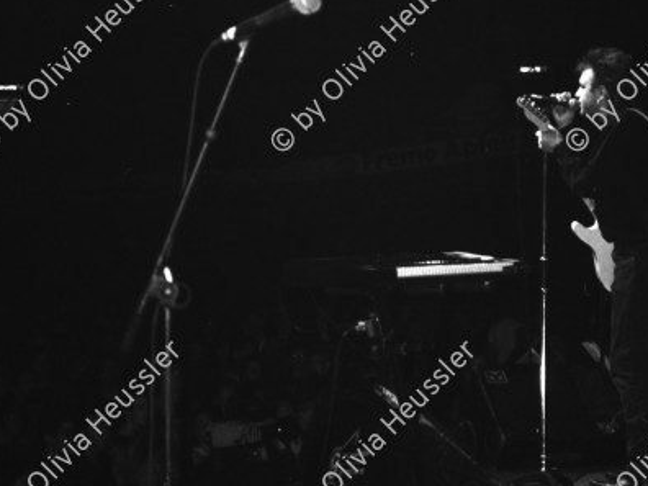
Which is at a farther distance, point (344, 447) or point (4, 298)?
point (4, 298)

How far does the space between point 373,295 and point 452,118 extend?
8.77 metres

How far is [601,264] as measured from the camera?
457 cm

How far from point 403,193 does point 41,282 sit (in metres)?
4.30

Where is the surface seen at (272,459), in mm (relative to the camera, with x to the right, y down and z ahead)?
(-305, 1280, 6401)

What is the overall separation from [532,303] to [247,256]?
13.7ft

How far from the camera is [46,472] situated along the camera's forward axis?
19.0ft

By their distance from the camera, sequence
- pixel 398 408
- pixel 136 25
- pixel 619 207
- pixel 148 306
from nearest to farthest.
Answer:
pixel 148 306, pixel 398 408, pixel 619 207, pixel 136 25

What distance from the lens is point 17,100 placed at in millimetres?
11589

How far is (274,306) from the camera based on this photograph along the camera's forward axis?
982cm

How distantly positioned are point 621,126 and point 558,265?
5.84 meters

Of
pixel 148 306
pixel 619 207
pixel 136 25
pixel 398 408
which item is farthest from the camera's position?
pixel 136 25

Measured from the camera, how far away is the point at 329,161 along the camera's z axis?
493 inches

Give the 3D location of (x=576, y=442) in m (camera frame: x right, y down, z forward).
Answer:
(1.19, 0.94, 5.04)

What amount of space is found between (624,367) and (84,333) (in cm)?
558

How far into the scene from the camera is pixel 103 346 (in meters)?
7.91

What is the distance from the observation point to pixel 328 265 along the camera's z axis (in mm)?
3491

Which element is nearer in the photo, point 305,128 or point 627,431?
point 627,431

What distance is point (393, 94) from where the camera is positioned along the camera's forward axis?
12650mm

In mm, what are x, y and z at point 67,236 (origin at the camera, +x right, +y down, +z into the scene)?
(-3067, -78, 13089)

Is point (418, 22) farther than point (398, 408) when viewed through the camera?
Yes

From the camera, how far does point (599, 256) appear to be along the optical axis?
4.58 m

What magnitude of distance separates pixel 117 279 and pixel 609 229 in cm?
886
